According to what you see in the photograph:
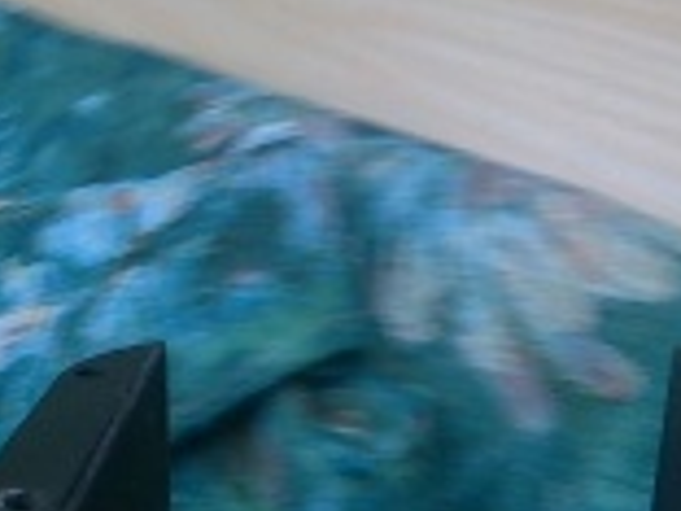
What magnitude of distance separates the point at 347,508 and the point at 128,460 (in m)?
0.080

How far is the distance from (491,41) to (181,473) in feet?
0.410

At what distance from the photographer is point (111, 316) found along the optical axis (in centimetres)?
19.5

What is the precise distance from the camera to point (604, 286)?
173mm

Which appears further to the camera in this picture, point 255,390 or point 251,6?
point 251,6

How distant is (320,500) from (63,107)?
130 millimetres

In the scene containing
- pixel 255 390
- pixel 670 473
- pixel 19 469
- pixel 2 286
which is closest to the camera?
pixel 19 469

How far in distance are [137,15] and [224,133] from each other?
3.14 inches

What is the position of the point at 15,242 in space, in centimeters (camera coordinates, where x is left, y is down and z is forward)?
(7.4, -0.3, 21.6)

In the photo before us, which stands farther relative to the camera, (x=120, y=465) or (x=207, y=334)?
(x=207, y=334)

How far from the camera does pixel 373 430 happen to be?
0.549ft

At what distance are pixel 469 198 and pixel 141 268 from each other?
6.9 cm

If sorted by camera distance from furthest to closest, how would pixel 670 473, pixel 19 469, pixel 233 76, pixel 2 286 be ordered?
pixel 233 76
pixel 2 286
pixel 670 473
pixel 19 469

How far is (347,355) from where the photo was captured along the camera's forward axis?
0.577 ft

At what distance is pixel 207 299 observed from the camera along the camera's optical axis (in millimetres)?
189

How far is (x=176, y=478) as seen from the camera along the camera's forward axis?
171 mm

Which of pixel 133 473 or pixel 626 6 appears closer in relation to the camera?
pixel 133 473

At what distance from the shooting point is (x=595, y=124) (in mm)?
205

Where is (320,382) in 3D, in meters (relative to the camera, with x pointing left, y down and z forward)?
(0.004, 0.024, 0.174)

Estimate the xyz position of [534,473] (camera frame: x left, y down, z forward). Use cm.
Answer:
(-3.2, 3.7, 15.7)

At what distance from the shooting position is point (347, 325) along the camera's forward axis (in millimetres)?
177

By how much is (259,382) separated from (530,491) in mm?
52

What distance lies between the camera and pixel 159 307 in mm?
192
